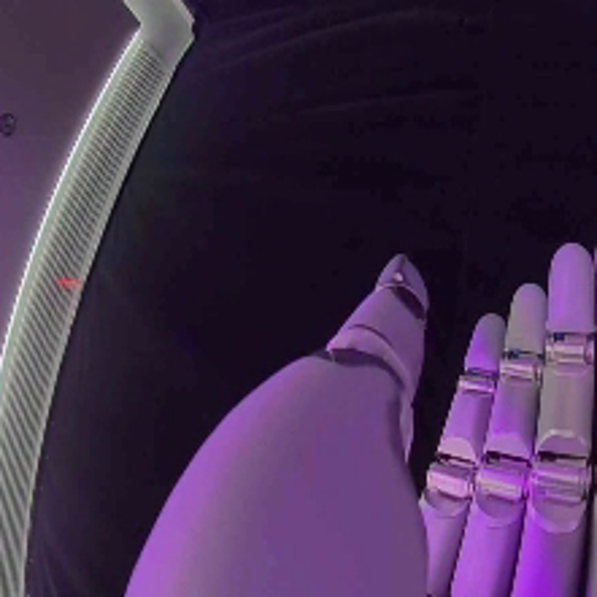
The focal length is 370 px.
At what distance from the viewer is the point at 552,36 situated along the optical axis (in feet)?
2.29

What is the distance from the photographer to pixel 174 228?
1123mm

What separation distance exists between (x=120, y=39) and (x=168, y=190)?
2.247 feet

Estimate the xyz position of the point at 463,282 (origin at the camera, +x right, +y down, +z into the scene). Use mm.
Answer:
(287, -30, 615)

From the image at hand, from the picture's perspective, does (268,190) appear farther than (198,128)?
No

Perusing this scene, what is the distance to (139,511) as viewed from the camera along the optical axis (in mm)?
856

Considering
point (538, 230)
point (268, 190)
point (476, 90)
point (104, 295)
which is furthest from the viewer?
point (104, 295)

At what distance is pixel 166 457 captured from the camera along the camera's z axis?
0.85 meters

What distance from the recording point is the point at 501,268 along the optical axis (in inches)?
23.11

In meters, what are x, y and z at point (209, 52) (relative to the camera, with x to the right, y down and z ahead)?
(-0.388, -0.815, 1.447)

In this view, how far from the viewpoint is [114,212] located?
1.39 meters

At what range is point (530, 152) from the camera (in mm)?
631

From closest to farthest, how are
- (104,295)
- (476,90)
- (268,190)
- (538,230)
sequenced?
(538,230)
(476,90)
(268,190)
(104,295)

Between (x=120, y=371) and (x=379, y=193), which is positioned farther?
(x=120, y=371)

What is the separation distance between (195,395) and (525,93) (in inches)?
36.49

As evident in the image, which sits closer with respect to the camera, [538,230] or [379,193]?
[538,230]

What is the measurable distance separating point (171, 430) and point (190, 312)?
24.5 cm

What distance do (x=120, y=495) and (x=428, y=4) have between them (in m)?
1.38

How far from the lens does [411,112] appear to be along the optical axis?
2.655 feet

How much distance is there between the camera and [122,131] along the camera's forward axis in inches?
55.41

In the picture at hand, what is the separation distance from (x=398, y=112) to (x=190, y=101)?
87.0 centimetres

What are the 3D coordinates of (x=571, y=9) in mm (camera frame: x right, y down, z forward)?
(642, -646, 698)

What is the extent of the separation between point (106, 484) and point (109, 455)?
69 millimetres
